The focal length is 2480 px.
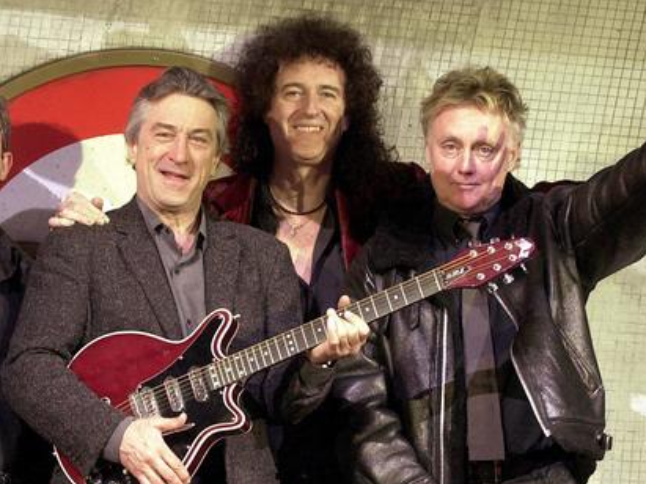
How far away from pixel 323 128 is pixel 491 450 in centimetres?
203

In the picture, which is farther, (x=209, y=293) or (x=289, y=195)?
(x=289, y=195)

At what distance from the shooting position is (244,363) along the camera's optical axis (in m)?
6.22

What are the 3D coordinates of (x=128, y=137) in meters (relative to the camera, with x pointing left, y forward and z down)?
(0.55, 6.95, -0.29)

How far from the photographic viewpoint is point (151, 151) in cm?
676

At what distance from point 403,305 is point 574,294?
1.96 ft

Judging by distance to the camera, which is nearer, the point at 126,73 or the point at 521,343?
the point at 521,343

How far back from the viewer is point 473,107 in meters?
6.86

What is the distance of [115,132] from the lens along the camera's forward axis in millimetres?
9049

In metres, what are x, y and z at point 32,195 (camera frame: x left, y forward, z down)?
(1.05, 8.92, -0.17)

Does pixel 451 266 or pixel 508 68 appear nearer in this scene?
pixel 451 266

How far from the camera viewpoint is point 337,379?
6.80m

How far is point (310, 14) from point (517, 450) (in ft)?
10.3

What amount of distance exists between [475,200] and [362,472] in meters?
0.82

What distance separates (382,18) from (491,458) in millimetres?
3361

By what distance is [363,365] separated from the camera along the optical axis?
681 cm

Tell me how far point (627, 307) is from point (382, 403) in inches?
125

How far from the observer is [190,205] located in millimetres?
6802

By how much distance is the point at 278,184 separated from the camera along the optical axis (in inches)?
332

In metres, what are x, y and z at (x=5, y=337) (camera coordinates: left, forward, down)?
(0.91, 7.09, 0.27)

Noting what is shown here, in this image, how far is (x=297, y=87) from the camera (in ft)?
27.7
